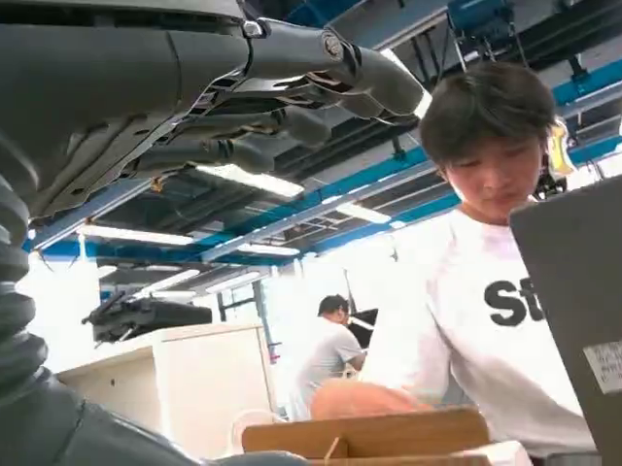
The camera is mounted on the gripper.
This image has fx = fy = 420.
distance camera to the surface at (108, 399) (metres)	0.78
the surface at (265, 378) distance from viewpoint (metres)	0.61
the surface at (264, 407) z-depth (metres)	0.59
